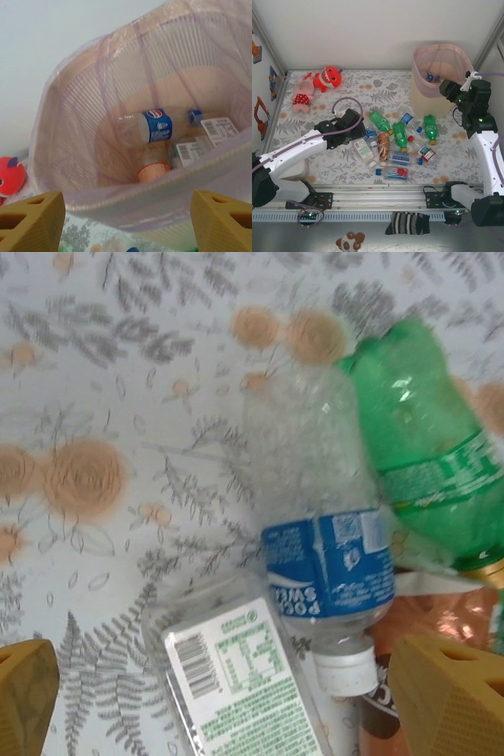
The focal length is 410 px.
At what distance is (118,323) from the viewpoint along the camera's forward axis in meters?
0.238

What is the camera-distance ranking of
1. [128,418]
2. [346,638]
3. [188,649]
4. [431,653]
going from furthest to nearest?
[128,418], [346,638], [188,649], [431,653]

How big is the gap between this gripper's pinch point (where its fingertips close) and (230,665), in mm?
108

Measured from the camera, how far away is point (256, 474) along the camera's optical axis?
0.225 m

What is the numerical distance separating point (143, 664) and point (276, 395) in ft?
0.522

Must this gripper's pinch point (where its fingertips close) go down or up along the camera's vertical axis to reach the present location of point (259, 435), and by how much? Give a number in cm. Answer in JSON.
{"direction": "up", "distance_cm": 7.1}

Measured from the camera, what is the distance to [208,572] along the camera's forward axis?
0.775ft

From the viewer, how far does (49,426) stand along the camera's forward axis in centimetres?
21.9

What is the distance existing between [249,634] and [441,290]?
0.927ft

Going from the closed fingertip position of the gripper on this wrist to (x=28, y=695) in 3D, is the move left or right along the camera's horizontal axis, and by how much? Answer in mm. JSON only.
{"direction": "left", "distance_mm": 38}

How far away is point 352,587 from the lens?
0.193 meters

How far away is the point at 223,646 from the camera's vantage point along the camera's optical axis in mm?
193

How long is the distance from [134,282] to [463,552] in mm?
252

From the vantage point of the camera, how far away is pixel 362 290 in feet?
0.956

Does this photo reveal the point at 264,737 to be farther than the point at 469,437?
No

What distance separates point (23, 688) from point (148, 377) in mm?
198

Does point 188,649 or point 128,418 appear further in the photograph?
point 128,418

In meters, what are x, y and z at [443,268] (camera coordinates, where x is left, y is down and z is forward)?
(-0.140, -0.173, 0.315)

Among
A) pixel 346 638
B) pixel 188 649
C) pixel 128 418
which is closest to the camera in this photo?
pixel 188 649

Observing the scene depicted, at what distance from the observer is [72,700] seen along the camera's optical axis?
0.207 meters

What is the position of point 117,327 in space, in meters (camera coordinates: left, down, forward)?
(0.080, -0.104, 0.237)

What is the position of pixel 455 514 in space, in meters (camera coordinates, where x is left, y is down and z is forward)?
(-0.110, 0.005, 0.234)

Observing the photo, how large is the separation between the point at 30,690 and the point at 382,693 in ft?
0.611

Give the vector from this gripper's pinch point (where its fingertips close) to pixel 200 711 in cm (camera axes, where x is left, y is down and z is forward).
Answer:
(1.7, 6.0, 9.4)

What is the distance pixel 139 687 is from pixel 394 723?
0.434ft

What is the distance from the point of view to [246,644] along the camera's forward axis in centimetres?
19.6

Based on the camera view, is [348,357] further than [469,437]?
Yes
